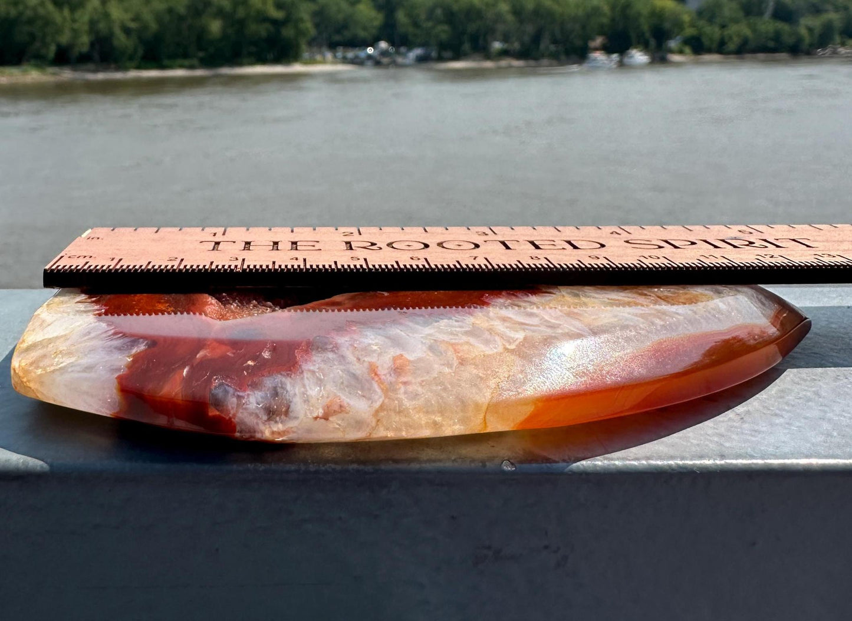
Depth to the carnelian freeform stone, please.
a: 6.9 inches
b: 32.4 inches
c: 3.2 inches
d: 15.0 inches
a
